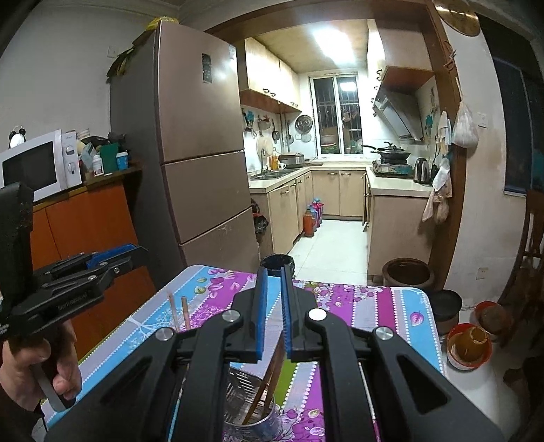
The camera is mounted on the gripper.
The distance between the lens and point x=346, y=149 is 3.16 m.
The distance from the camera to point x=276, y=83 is 2.13 m.
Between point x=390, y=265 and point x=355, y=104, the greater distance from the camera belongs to point x=355, y=104.
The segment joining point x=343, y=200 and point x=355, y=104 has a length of 1.56 m.
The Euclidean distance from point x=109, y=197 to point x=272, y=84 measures 2.01 m.
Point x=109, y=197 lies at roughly 0.74 m from the camera.
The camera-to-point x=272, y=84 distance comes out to 2.01 m.
